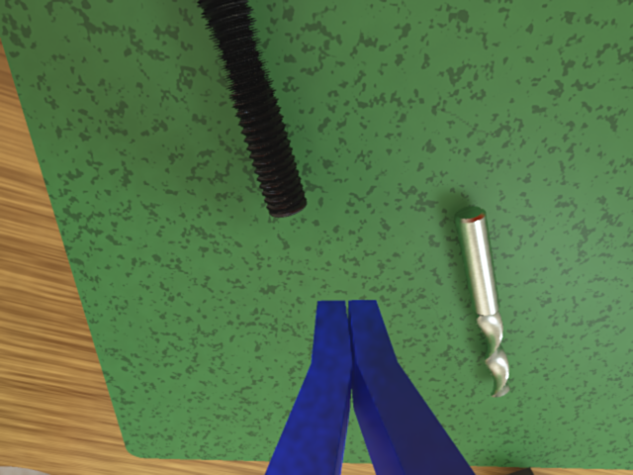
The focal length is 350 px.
- From the gripper's perspective, how far above or below its aim is the bolt? Reply in plain English.
- Should be 72 mm up.
- Based on the hand-eye camera, up or down to aim at point 512,392? Reply in plain English.
- Move the hand down.
- In a straight line, how far is the drill bit from the fingertips? Reply in plain English.
- Looks like 78 mm.
- how far is the hand from point 28,221 at the finger tips
Reply in plain English.
- I'd put it at 149 mm.
- In the direction the gripper is pointing, how far off is the bolt? Reply in plain English.
- 22 mm along the approach axis.
- How far forward must the end effector still travel before its fingertips draw even with point 512,392? Reply in plain English.
- Estimated 49 mm.
- alignment move for point 149,462? Reply in plain English.
- Shift 131 mm to the left and 177 mm down.
